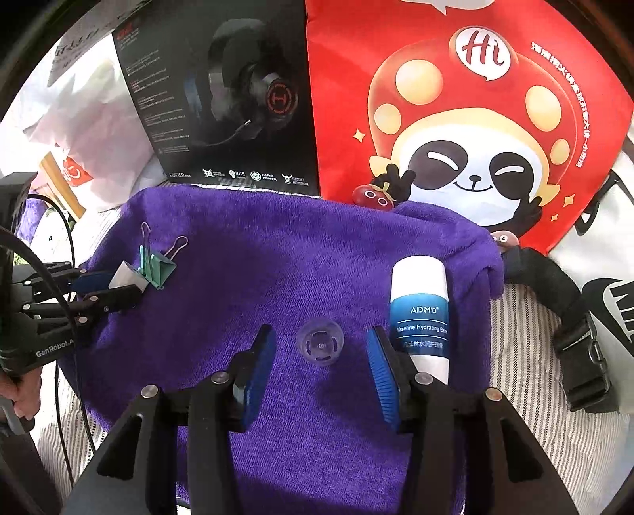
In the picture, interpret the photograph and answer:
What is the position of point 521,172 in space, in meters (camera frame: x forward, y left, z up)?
(0.111, -0.132, 0.064)

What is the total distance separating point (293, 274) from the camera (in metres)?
0.174

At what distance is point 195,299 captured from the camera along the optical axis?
0.550 feet

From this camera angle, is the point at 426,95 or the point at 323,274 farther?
the point at 323,274

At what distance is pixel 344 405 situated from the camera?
126 millimetres

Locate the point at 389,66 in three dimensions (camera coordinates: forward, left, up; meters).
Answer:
(0.097, -0.037, 0.112)

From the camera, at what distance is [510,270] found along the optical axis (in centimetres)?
14.8

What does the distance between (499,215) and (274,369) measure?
0.193 m

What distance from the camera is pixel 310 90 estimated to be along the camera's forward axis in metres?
0.126

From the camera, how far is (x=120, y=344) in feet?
0.483

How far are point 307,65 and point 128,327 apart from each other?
24.1cm

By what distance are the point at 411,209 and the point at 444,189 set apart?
1.12 inches

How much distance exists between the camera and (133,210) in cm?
19.5

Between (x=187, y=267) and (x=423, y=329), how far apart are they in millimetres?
183

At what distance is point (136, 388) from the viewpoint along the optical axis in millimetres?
129

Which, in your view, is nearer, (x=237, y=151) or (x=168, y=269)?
(x=168, y=269)

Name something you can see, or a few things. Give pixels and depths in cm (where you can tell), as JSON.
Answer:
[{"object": "clear suction cup", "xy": [319, 347]}, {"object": "purple towel", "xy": [277, 246], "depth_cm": 18.6}, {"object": "black headset box", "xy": [222, 99], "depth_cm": 15.3}, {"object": "black buckle strap", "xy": [575, 345]}, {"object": "green binder clip", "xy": [157, 269], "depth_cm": 16.8}, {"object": "small red toy", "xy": [375, 197], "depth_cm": 17.4}]
